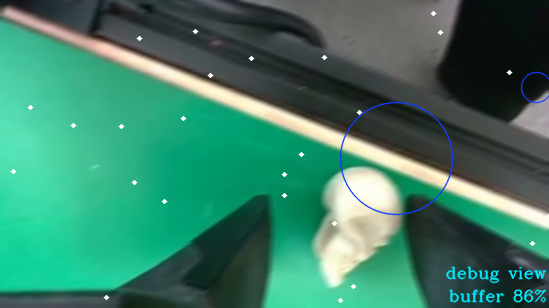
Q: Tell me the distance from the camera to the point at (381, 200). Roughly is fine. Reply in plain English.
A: Approximately 97 millimetres.
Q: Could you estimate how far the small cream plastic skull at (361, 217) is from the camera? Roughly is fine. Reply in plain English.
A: It's 97 millimetres away.
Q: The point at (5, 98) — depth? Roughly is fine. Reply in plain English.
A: I'd say 113 millimetres.
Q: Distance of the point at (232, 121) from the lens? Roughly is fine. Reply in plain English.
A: Close to 109 millimetres.
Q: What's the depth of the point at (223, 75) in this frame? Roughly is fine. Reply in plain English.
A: Depth: 105 millimetres.
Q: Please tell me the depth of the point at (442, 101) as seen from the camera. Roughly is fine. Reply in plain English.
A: Looks like 97 millimetres.
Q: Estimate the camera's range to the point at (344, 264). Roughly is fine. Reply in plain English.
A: Approximately 100 millimetres.
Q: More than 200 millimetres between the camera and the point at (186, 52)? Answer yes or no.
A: no
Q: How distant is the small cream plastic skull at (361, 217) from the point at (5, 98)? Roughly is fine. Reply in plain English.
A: Around 104 millimetres.
